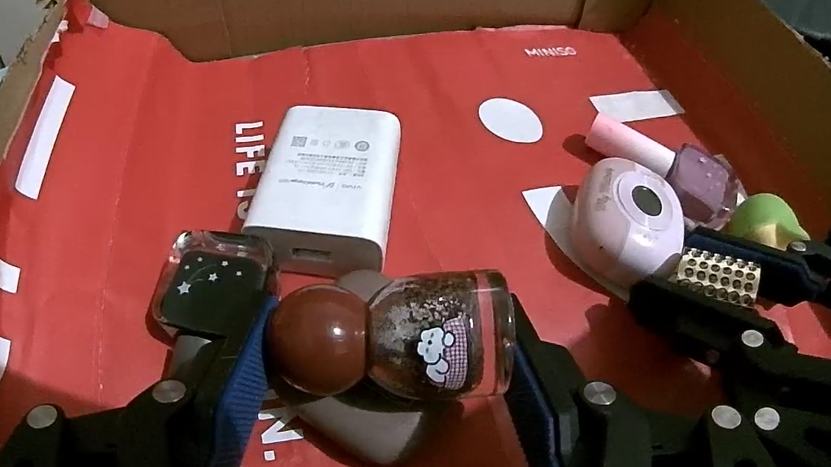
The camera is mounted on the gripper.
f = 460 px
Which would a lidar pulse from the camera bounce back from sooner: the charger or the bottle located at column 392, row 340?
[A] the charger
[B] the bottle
B
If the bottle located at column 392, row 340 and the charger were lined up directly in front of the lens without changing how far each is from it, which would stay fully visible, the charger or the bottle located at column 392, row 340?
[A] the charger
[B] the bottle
B
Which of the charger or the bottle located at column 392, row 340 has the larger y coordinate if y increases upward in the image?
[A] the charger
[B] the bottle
A
